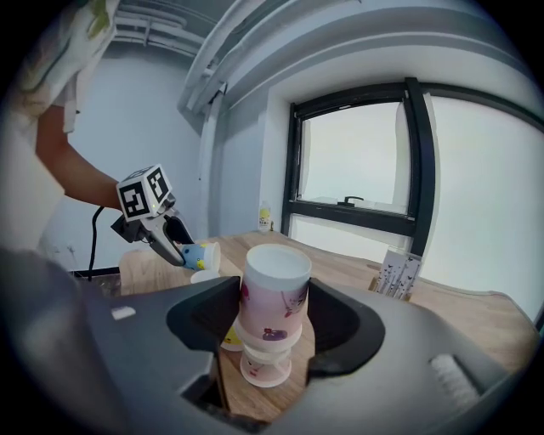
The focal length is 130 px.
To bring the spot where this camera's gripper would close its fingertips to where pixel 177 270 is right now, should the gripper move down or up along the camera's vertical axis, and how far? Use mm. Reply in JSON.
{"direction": "down", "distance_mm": 115}

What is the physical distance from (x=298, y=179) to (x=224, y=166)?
795 millimetres

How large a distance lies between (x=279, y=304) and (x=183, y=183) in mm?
1711

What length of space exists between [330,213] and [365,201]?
24.1 centimetres

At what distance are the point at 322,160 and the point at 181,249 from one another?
1002mm

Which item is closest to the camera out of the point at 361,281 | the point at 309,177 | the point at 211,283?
the point at 211,283

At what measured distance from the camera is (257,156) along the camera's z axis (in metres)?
0.860

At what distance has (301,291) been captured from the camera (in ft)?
0.271

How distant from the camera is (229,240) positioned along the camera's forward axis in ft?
1.963

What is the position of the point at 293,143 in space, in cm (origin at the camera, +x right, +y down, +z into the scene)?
(15.2, -58.8, 96.6)

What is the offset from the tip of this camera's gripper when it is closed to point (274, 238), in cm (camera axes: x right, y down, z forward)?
(0.6, 7.6, 58.8)

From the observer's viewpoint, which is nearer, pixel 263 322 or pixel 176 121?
pixel 263 322

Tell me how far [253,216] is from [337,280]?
2.303ft

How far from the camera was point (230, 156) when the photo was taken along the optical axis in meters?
1.160

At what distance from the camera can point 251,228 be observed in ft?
3.120

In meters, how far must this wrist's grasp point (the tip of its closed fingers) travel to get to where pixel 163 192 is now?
0.234

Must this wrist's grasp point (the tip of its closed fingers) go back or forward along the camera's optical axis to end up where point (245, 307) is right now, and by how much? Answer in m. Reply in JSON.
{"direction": "back", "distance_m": 0.024}

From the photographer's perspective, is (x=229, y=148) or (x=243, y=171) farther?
(x=229, y=148)

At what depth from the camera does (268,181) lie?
2.943 feet

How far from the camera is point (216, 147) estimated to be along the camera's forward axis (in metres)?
1.259

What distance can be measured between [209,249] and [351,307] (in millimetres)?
255

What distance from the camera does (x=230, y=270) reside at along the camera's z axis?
361 mm

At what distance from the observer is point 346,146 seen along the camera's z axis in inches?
29.98

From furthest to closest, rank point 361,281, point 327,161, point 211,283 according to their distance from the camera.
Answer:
point 327,161
point 361,281
point 211,283

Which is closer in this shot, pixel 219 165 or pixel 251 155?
pixel 251 155

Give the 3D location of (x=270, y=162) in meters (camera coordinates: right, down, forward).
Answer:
(-0.032, -0.375, 0.883)

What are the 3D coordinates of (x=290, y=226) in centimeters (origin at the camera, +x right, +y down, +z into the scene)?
(13.2, 10.1, 110.3)
